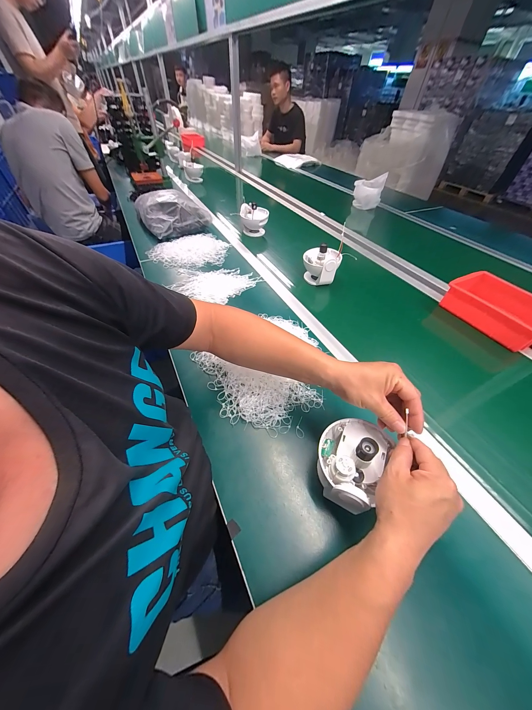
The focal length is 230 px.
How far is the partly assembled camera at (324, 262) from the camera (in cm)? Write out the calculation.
Opposite edges: (322, 243), (322, 285)
True span ≈ 13.6 cm
Span in the image = 285 - 243 = 42 px
Depth = focal length · true span / span in the image = 230 · 13.6 / 42 = 74.5 cm
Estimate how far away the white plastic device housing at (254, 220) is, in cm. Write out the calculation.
Opposite edges: (254, 202), (254, 237)
True span ≈ 15.0 cm
Span in the image = 237 - 202 = 35 px
Depth = focal length · true span / span in the image = 230 · 15.0 / 35 = 98.6 cm
